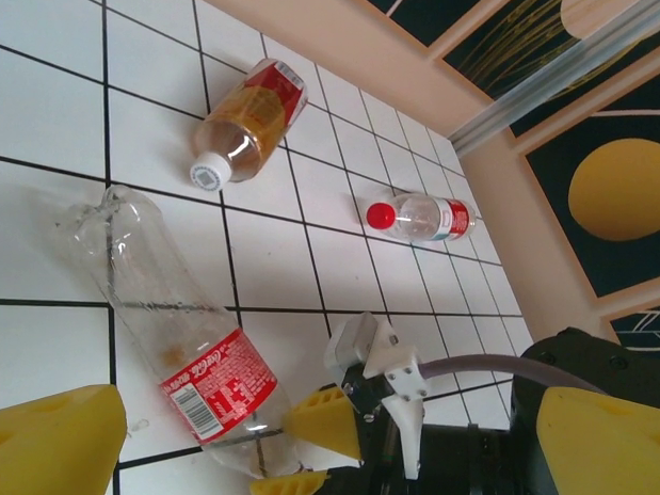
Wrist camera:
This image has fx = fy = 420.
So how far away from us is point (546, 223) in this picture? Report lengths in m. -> 0.811
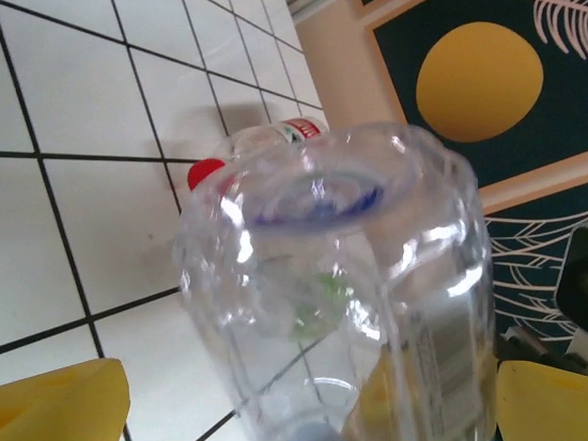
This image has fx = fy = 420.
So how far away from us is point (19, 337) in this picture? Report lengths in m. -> 0.210
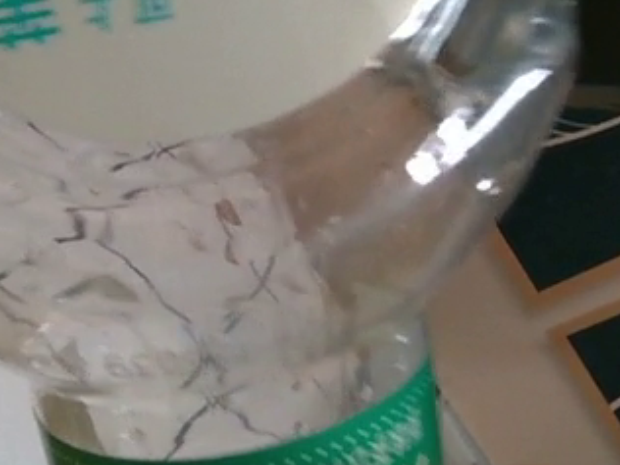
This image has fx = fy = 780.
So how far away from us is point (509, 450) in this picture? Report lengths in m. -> 0.687
